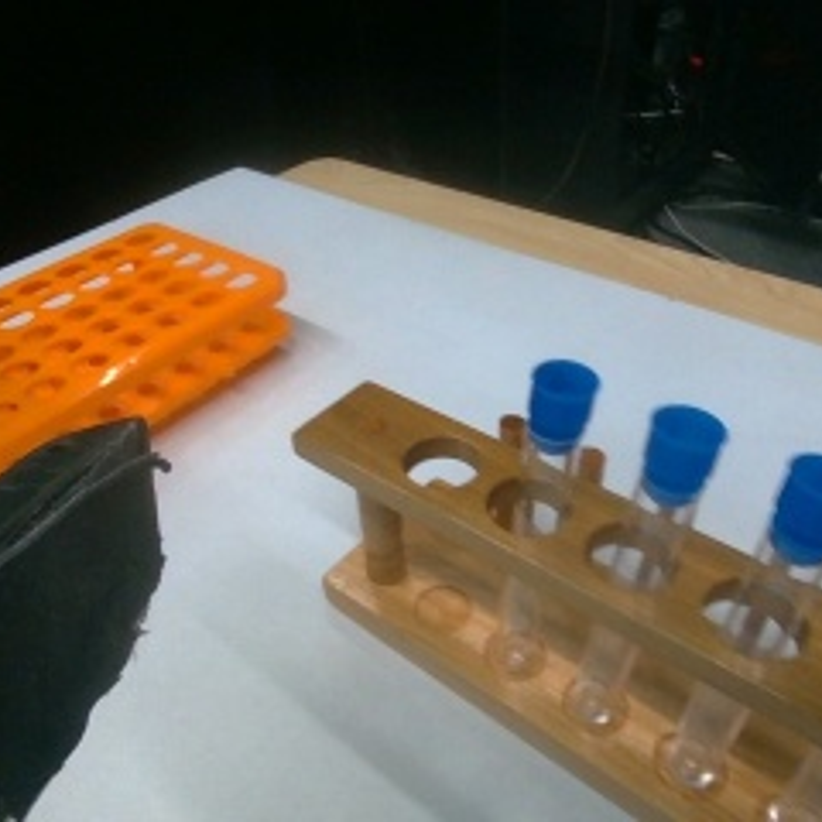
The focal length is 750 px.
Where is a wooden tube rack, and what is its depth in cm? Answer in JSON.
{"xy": [412, 583], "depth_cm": 26.8}
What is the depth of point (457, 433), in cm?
22.3
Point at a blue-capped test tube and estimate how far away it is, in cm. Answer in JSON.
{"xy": [690, 433], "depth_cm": 16.0}
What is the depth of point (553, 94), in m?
1.496
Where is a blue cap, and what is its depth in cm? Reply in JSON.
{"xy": [563, 381], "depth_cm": 17.9}
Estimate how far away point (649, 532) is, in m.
0.173
